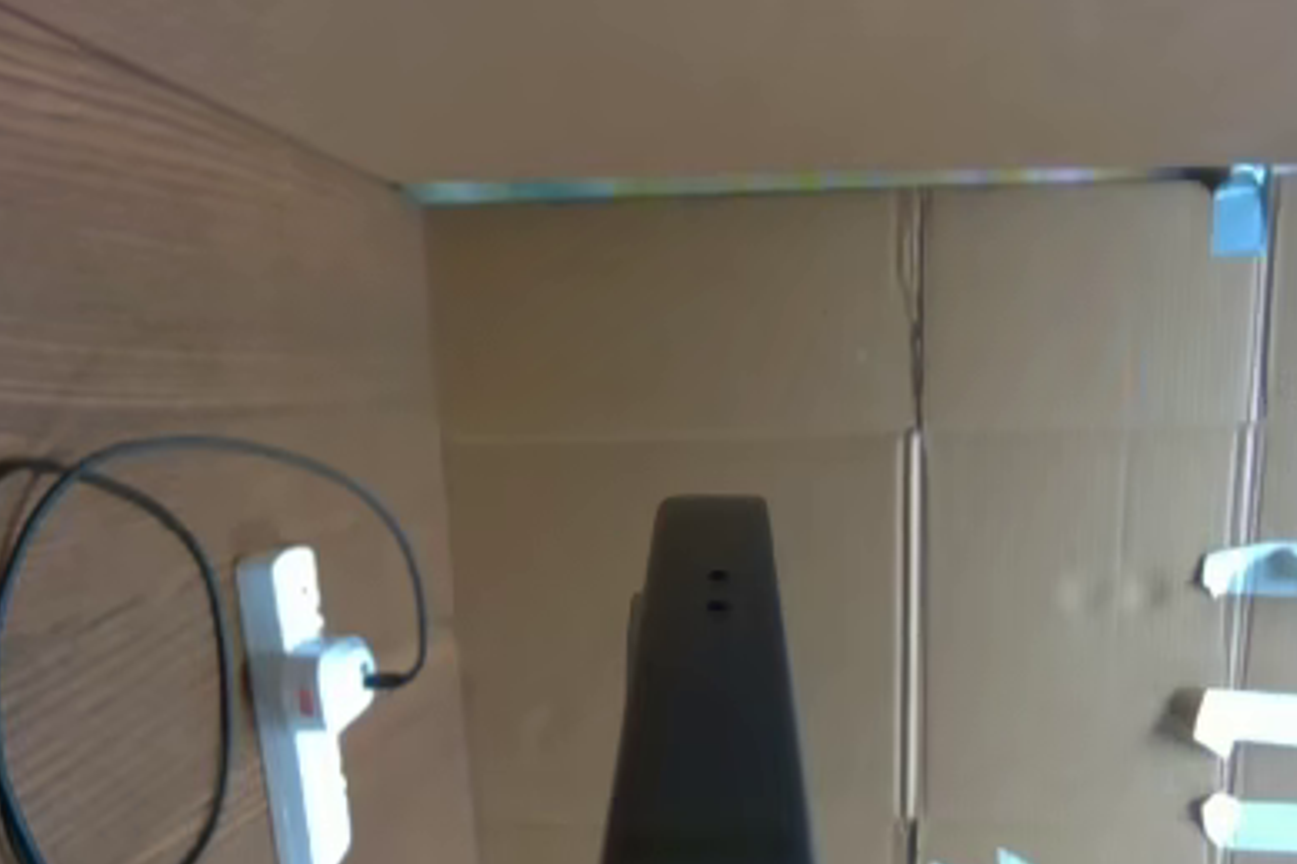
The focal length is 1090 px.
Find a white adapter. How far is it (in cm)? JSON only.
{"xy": [308, 668], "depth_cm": 62.9}
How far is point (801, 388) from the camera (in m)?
0.984
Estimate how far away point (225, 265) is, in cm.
62.2
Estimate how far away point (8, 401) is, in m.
0.444
